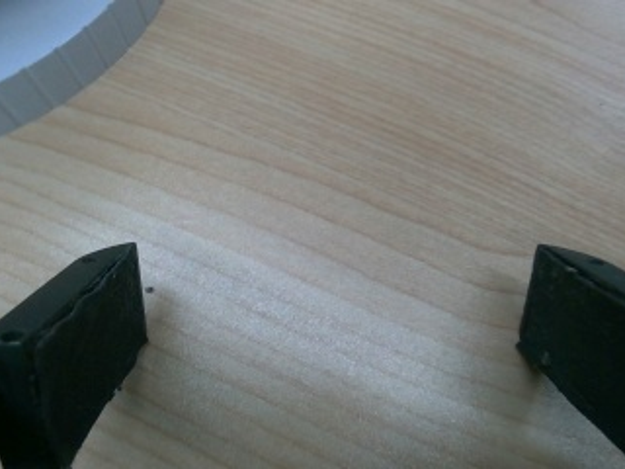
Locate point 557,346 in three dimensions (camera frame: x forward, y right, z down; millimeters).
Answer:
(78, 44, 20)

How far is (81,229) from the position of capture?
0.344ft

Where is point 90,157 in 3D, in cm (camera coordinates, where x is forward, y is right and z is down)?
(11.3, -6.1, -2.1)

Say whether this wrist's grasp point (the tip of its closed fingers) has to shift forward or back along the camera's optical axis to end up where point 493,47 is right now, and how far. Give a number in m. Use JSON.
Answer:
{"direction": "forward", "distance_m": 0.021}

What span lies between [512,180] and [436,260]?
3.2cm

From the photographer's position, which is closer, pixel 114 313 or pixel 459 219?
pixel 114 313

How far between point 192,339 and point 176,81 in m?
0.08

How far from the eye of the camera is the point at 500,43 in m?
0.13

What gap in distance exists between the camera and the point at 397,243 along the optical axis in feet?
0.35

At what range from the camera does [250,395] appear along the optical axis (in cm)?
9.2

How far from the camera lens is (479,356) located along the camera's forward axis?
0.318ft

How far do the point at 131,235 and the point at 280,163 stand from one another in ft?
0.14

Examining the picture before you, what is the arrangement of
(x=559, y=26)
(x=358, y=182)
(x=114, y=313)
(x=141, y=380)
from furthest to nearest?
1. (x=559, y=26)
2. (x=358, y=182)
3. (x=141, y=380)
4. (x=114, y=313)

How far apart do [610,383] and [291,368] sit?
2.28 inches

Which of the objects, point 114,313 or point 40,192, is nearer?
point 114,313

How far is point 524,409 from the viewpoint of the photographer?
0.09m

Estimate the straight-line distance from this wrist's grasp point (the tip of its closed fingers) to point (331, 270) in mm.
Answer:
9

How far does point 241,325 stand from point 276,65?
7.8 centimetres

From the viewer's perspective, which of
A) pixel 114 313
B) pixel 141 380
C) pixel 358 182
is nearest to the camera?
pixel 114 313

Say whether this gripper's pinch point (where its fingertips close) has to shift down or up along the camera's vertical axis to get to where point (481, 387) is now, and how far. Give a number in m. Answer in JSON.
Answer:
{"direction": "down", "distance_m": 0.027}

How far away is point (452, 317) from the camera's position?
0.329 feet

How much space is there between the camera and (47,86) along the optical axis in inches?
4.52

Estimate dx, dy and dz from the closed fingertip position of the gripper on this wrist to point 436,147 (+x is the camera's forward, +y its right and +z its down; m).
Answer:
(0.006, 0.030, -0.030)

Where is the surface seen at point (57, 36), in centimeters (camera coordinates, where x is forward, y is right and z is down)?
(11.2, -7.0, -5.4)

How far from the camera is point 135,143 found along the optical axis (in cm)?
11.5

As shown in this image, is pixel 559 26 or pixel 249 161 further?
pixel 559 26

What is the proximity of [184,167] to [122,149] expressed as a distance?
19mm
